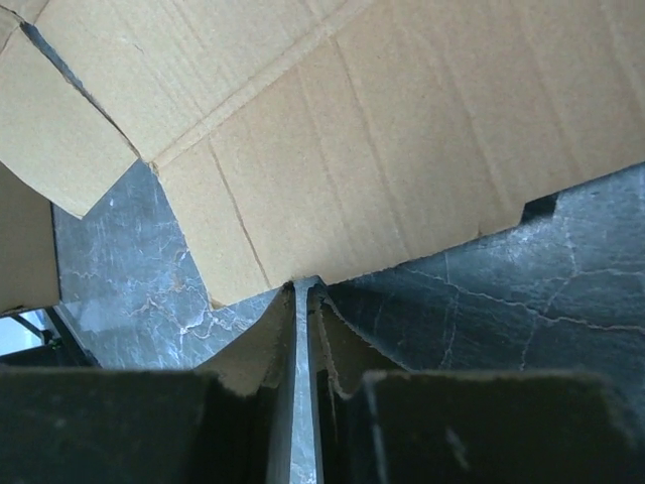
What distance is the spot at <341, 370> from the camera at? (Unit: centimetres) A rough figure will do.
8 centimetres, roughly.
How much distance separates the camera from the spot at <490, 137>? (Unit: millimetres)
It's about 98 millimetres away.
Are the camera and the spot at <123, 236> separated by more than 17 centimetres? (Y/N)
Y.
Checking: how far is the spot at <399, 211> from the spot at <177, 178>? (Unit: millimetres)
roughly 92 millimetres
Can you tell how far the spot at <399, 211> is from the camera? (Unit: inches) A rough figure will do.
Its depth is about 5 inches.
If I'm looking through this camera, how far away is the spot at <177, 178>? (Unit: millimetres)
I'd say 166 millimetres.
